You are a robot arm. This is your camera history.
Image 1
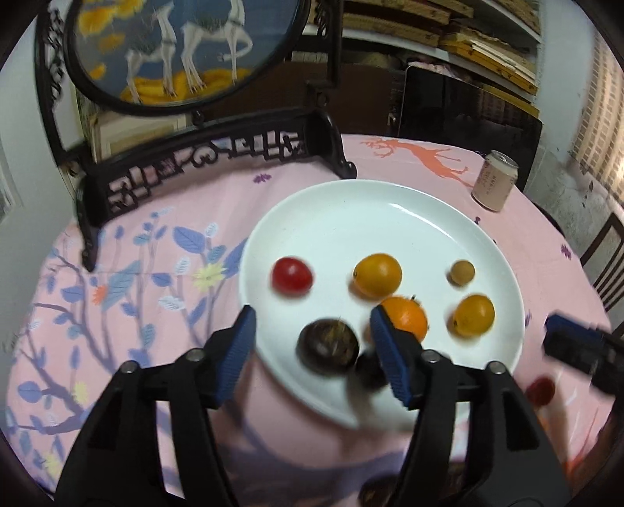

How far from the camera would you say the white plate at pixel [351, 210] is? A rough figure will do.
around 261 millimetres
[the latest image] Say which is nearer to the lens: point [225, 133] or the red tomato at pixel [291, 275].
the red tomato at pixel [291, 275]
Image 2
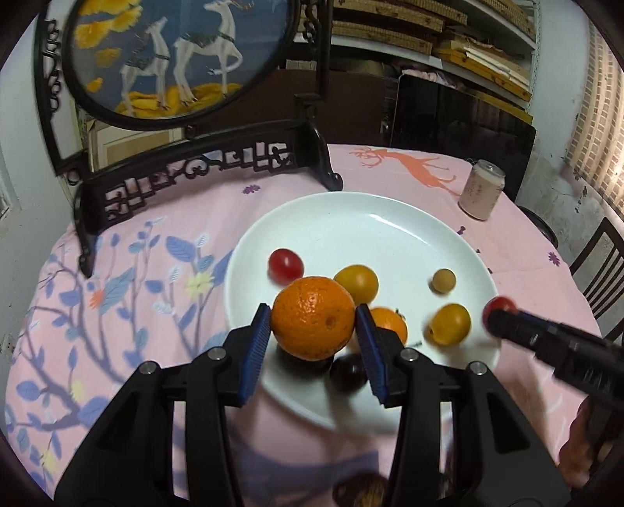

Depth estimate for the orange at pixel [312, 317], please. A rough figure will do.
around 106 millimetres
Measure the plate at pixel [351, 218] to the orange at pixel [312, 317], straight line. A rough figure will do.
around 192 millimetres
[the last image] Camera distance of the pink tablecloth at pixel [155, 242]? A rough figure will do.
around 242 millimetres
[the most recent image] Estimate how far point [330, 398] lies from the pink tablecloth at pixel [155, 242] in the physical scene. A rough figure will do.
around 248 millimetres
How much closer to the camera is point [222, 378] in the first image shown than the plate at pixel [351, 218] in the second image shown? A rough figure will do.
210 millimetres
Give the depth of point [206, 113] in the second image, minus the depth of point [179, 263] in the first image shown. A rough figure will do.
40 millimetres
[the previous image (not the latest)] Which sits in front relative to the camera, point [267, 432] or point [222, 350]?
point [222, 350]
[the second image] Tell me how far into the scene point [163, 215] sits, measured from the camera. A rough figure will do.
around 278 millimetres
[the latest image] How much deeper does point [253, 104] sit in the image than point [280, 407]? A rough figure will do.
around 720 millimetres
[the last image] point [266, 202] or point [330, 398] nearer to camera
point [330, 398]
